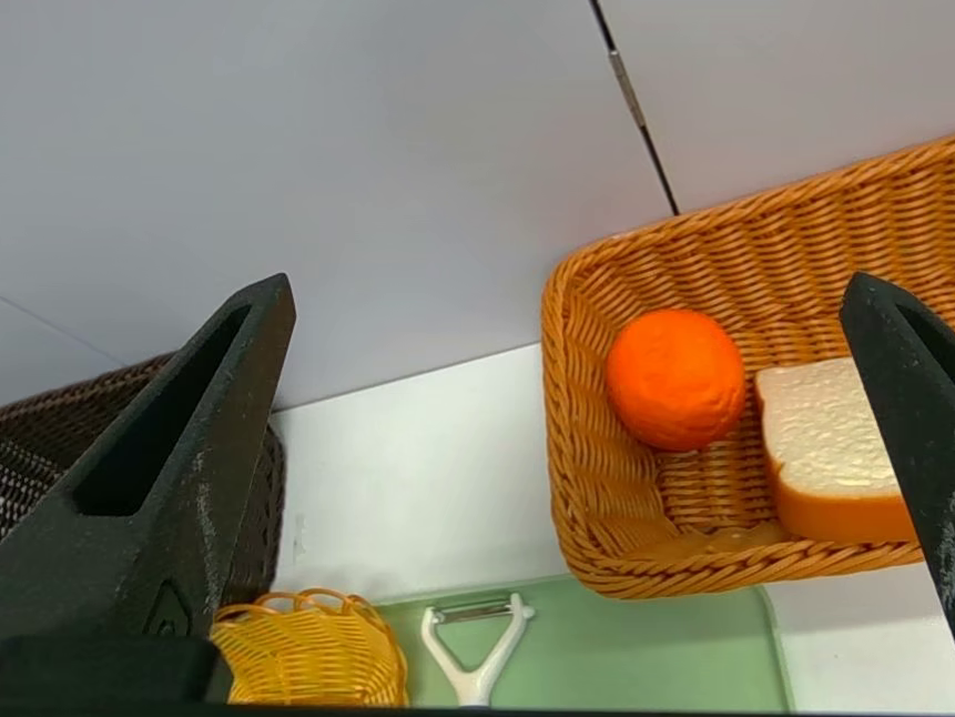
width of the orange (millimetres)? 72
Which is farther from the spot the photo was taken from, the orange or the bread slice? orange
